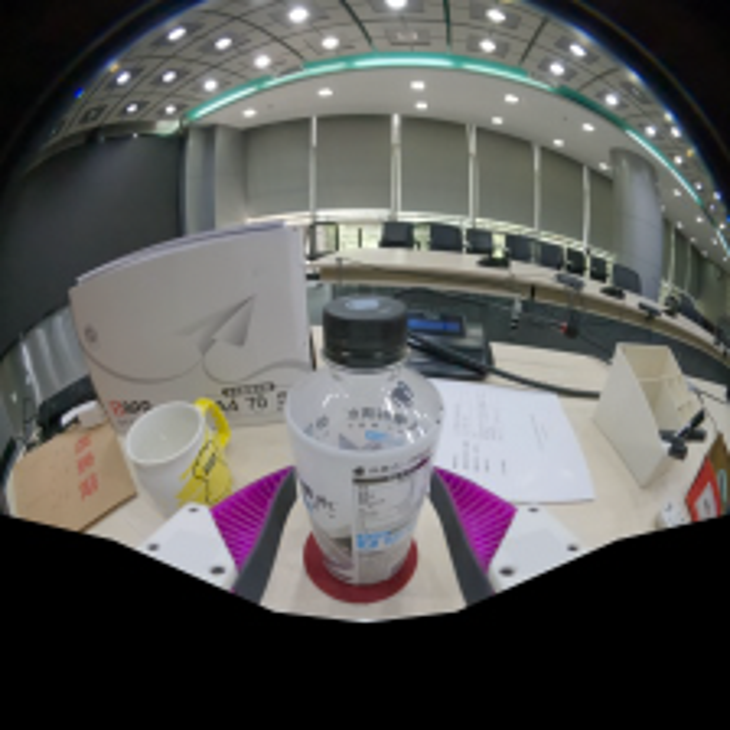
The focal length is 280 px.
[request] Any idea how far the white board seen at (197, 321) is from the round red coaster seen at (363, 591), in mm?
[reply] 277
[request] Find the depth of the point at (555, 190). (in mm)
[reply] 3780
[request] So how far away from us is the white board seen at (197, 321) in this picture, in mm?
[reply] 241
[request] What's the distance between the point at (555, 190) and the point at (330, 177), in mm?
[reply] 4316
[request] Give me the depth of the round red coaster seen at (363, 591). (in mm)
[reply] 156
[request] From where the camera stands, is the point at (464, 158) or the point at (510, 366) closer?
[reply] point at (510, 366)
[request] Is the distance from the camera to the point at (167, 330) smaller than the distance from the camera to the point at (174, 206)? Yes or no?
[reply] yes
